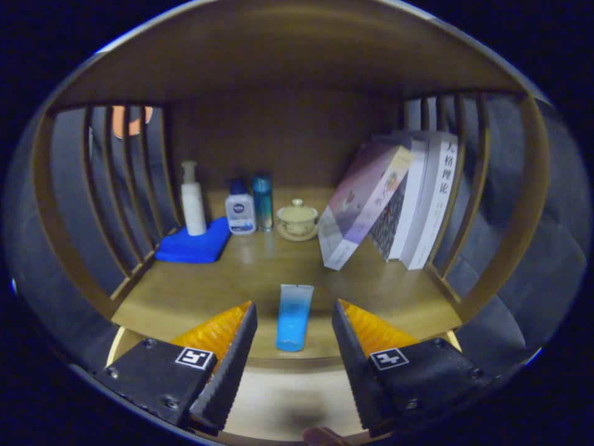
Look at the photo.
Operator: the blue tube near (294, 316) or the pump bottle near (193, 199) nearer to camera
[1] the blue tube [2] the pump bottle
Robot: 1
Operator: Can you tell how far the surface at (464, 205) is from the camera?
[1] 21.5 centimetres [2] 43.8 centimetres
Robot: 1
Operator: How much extra depth does the surface at (298, 225) have over the surface at (447, 205)?
[1] 20.9 centimetres [2] 13.5 centimetres
Robot: 2
Operator: Depth estimate for the surface at (310, 100), please.
[1] 32.5 centimetres [2] 71.5 centimetres [3] 14.8 centimetres
Robot: 1
Operator: Give the depth of the surface at (442, 109) relative to the camera.
[1] 42.0 centimetres [2] 19.5 centimetres [3] 9.1 centimetres
Robot: 2
Operator: The surface at (279, 372) is how far from the camera?
[1] 37.5 centimetres [2] 23.6 centimetres [3] 14.8 centimetres [4] 9.3 centimetres
Robot: 3
Operator: Depth to the surface at (286, 305), please.
[1] 9.8 centimetres [2] 46.9 centimetres [3] 21.5 centimetres
Robot: 3
